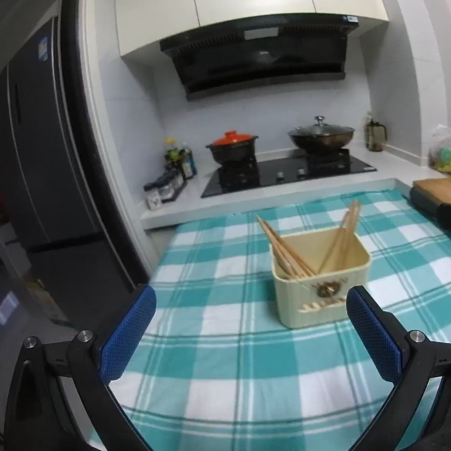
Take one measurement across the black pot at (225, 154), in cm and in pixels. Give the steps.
Physical size ≈ 19.1 cm
Edges: (213, 156), (254, 148)
Size in the image = √((254 - 213)² + (156 - 148)²) = 42 px
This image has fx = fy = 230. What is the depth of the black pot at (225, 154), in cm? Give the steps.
Depth = focal length × physical size / size in the image = 230 × 19.1 / 42 = 104.6 cm
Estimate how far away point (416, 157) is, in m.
0.819
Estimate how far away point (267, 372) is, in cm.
30.4
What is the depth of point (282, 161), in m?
1.171
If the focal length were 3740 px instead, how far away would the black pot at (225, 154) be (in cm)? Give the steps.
Depth = focal length × physical size / size in the image = 3740 × 19.1 / 42 = 1700.8 cm
